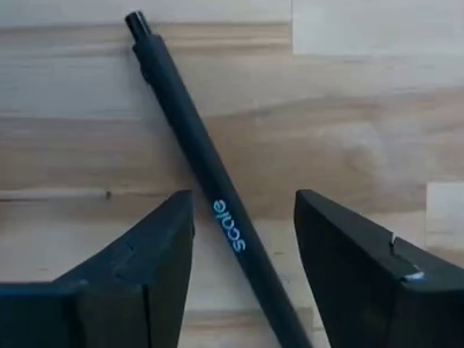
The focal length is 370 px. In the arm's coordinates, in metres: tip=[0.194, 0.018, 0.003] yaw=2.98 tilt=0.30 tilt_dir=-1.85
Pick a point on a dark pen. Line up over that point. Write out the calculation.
Dark pen: pixel (179, 106)
Going straight down, the gripper lands at: (246, 199)
Gap right in the image ~ -0.021 m
Gap up in the image ~ 0.031 m
Image right, in the arm's axes = (cos(yaw), sin(yaw)) = (cos(2.98), sin(2.98)) = (-0.987, 0.161)
Image up, in the arm's axes = (-sin(yaw), cos(yaw)) = (-0.161, -0.987)
Move = gap right * image right + gap up * image up = -0.021 * (-0.987, 0.161) + 0.031 * (-0.161, -0.987) = (0.016, -0.034) m
Goal = tip + move = (0.194, 0.018) + (0.016, -0.034) = (0.210, -0.016) m
Length of the move = sqrt(0.016**2 + (-0.034)**2) = 0.038 m
Lined up before moving (within 0.02 m)? 0.038 >= 0.02, so no
